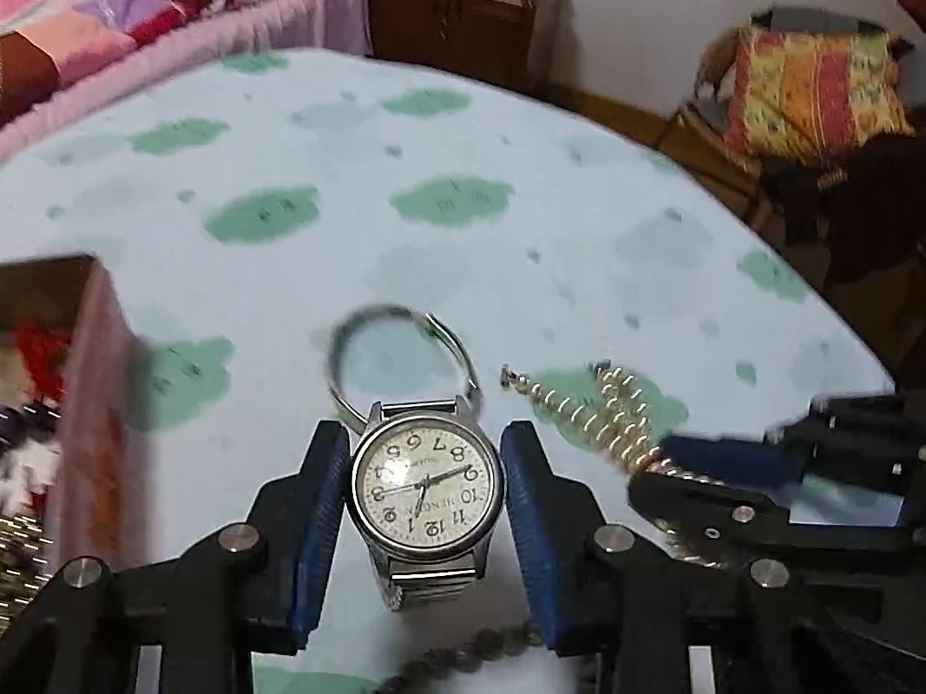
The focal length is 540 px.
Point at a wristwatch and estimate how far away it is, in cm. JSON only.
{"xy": [427, 486], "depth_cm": 10.8}
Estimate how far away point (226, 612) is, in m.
0.060
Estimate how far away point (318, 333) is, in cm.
22.9
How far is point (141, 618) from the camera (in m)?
0.062
